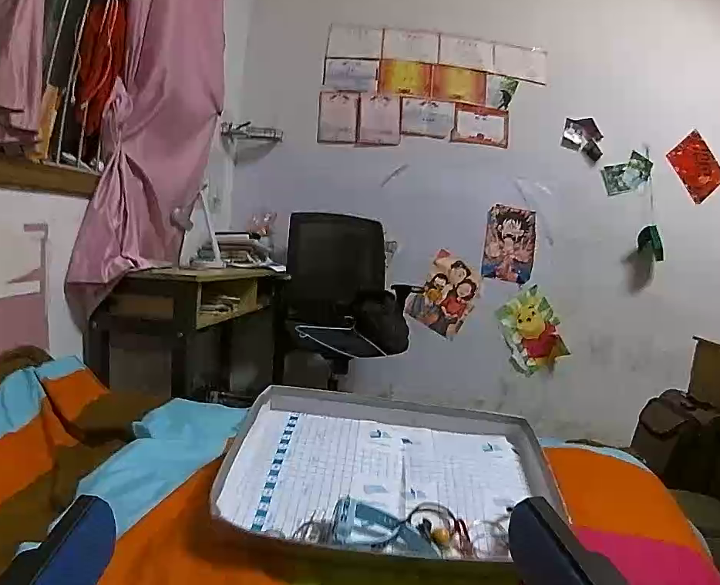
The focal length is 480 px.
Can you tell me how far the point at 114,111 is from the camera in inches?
50.42

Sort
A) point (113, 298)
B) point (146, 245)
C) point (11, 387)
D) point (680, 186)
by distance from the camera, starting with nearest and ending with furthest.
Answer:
point (11, 387), point (113, 298), point (146, 245), point (680, 186)

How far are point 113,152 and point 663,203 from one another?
2.528 m

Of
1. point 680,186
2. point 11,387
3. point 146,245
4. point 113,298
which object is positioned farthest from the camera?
point 680,186

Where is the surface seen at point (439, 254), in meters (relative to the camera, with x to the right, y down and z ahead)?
(0.385, -0.188, 2.293)

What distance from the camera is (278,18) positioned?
7.603 feet

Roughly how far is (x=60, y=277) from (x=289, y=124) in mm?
1537

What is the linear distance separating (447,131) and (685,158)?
1375 mm

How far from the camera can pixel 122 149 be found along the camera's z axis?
1.383 m

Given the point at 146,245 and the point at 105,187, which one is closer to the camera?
the point at 105,187

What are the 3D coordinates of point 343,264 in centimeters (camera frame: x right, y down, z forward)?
(-7.2, -12.3, 210.5)

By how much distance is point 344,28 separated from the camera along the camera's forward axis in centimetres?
228.8

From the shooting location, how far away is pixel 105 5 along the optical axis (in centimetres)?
115.2

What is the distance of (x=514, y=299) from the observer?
7.412ft

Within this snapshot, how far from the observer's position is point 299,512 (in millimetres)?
422

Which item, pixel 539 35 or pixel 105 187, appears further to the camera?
pixel 539 35

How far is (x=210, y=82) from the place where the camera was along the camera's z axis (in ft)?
5.680

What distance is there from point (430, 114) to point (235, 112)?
38.98 inches

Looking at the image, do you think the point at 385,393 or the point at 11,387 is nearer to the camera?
the point at 11,387

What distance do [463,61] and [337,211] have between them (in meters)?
1.056

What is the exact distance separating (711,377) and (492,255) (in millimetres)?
1197

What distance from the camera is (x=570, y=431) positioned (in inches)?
88.05

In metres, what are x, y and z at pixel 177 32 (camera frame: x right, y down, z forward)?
(-0.619, -0.968, 1.443)
